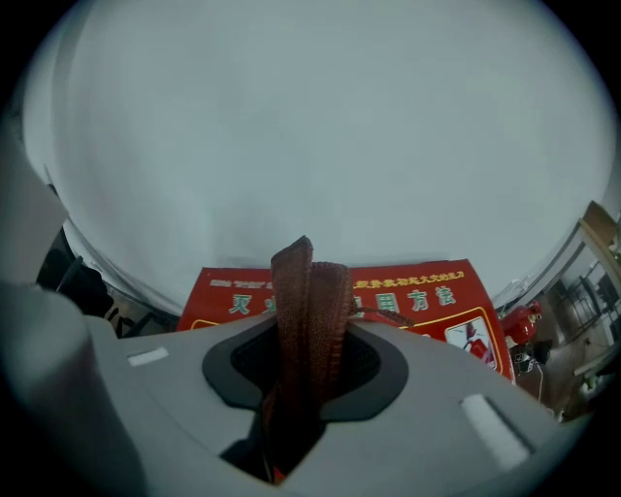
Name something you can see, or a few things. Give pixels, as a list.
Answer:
- brown cloth [309, 301]

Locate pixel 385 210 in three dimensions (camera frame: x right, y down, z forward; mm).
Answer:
(103, -49, 186)

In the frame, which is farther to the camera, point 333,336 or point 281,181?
point 281,181

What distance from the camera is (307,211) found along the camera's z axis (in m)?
0.19

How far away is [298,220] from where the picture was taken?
0.20 metres

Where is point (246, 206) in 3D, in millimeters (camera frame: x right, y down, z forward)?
(-91, -55, 195)

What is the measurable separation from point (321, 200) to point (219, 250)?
17.8cm

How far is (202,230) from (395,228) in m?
0.30

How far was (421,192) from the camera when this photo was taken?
17.5 cm

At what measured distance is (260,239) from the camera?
0.677 feet

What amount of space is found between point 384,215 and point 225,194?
0.754 feet

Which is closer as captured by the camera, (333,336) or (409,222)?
(333,336)

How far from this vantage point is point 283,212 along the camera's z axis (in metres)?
0.20

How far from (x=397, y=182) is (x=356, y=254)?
0.381 ft

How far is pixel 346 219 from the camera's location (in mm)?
194

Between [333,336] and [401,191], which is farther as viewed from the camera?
[401,191]

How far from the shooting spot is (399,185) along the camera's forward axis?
0.17 meters

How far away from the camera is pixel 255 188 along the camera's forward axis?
0.613ft
